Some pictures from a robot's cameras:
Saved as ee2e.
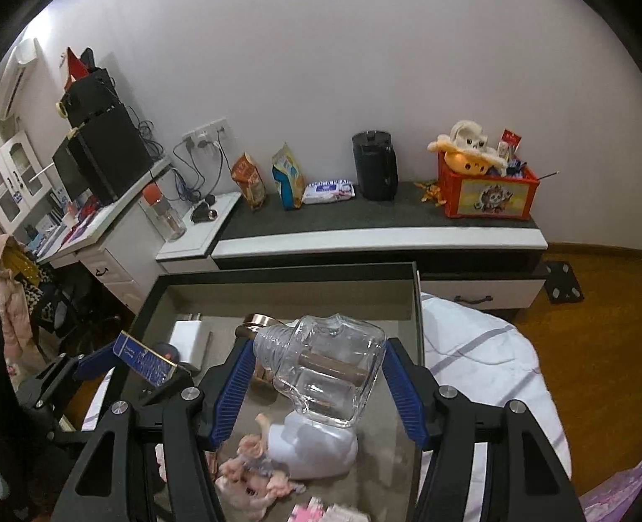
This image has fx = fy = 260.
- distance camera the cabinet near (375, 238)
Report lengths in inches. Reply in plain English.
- It's 29.7 inches away.
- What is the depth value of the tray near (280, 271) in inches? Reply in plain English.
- 8.8 inches, roughly.
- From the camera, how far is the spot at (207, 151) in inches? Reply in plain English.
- Maybe 37.5 inches.
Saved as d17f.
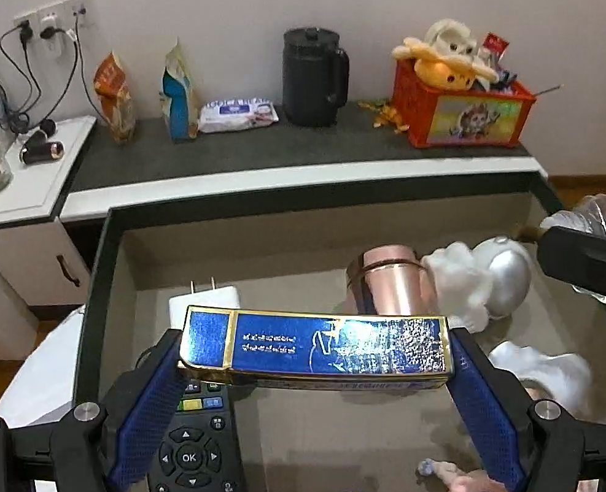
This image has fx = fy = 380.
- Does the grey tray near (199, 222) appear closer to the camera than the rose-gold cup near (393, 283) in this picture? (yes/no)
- No
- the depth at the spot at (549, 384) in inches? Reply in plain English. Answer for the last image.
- That's 4.9 inches.
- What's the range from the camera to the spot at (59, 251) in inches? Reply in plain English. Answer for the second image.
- Depth: 29.7 inches.
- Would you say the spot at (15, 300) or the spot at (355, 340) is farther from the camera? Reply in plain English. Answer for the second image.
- I'd go with the spot at (15, 300).
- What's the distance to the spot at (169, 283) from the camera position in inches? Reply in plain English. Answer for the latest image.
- The camera is 8.8 inches from the spot at (169, 283).
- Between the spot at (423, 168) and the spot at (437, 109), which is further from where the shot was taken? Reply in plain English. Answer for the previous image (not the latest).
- The spot at (423, 168).
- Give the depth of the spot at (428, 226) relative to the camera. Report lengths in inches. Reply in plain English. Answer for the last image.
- Roughly 9.4 inches from the viewpoint.
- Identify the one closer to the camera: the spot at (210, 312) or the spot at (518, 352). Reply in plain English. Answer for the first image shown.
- I'd say the spot at (518, 352).
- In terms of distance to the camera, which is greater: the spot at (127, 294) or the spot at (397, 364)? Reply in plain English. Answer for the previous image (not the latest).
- The spot at (127, 294) lies farther out.
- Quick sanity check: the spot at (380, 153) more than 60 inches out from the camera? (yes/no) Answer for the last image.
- No
